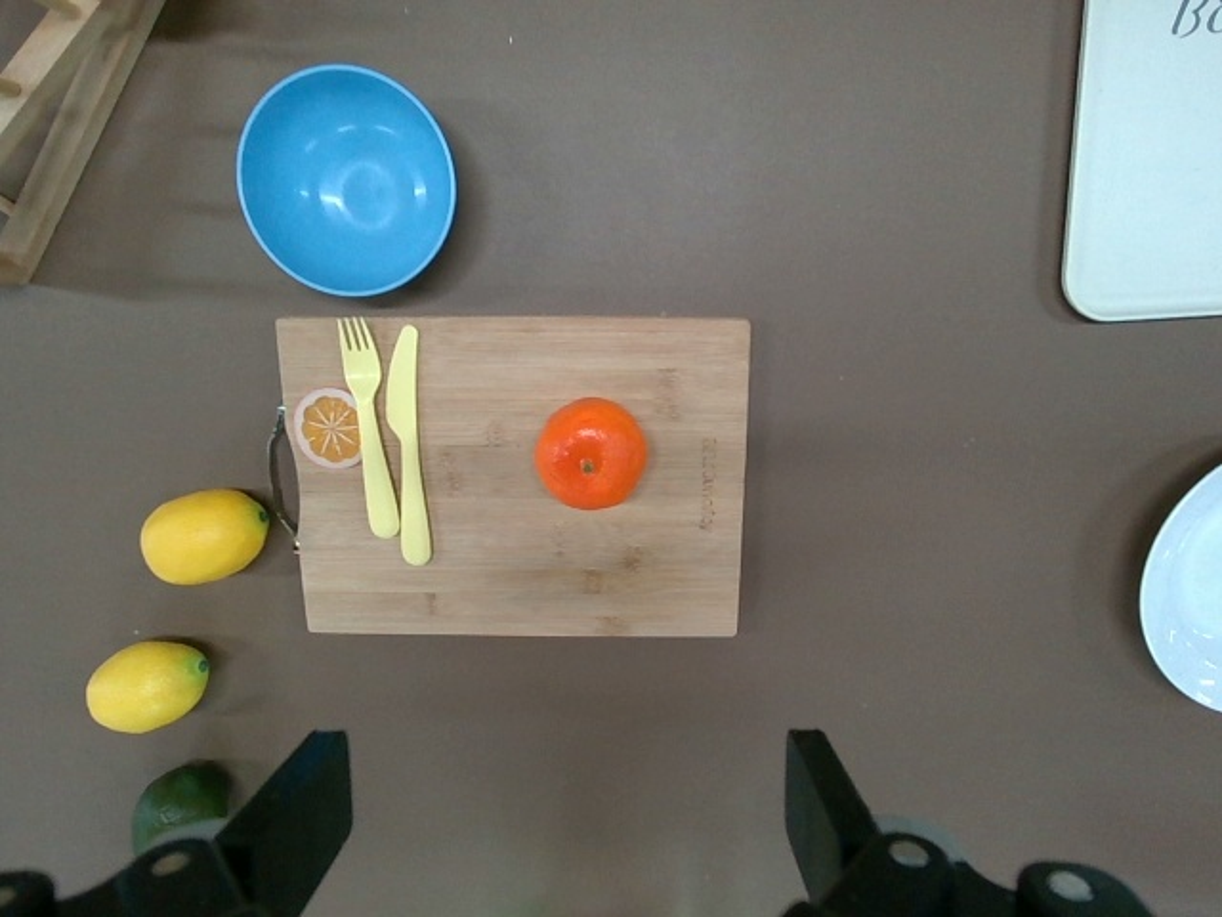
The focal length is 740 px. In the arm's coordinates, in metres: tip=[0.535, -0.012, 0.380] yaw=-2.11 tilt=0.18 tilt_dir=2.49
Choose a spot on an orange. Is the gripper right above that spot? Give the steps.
Orange: at (592, 453)
Spot straight below the gripper: (610, 431)
Gap right in the picture ≈ -0.011 m
Gap up in the picture ≈ -0.013 m
Picture right, in the arm's axes = (cos(yaw), sin(yaw)) = (cos(-2.11), sin(-2.11)) = (-0.513, -0.858)
Picture up, in the arm's axes = (-sin(yaw), cos(yaw)) = (0.858, -0.513)
Move = gap right * picture right + gap up * picture up = -0.011 * (-0.513, -0.858) + (-0.013) * (0.858, -0.513) = (-0.006, 0.016) m
Target = tip + move = (0.535, -0.012) + (-0.006, 0.016) = (0.529, 0.004) m
Distance to move = sqrt((-0.006)^2 + 0.016^2) = 0.017 m
Lined up (within 0.02 m)? 0.017 < 0.02, so yes
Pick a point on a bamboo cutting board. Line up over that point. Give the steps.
Bamboo cutting board: at (524, 564)
Spot straight below the gripper: (610, 431)
Gap right in the picture ≈ -0.067 m
Gap up in the picture ≈ -0.111 m
Picture right, in the arm's axes = (cos(yaw), sin(yaw)) = (cos(-2.11), sin(-2.11)) = (-0.513, -0.858)
Picture up, in the arm's axes = (-sin(yaw), cos(yaw)) = (0.858, -0.513)
Move = gap right * picture right + gap up * picture up = -0.067 * (-0.513, -0.858) + (-0.111) * (0.858, -0.513) = (-0.061, 0.114) m
Target = tip + move = (0.535, -0.012) + (-0.061, 0.114) = (0.474, 0.102) m
Distance to move = sqrt((-0.061)^2 + 0.114^2) = 0.129 m
Already lined up (within 0.02 m)? 0.129 >= 0.02, so no
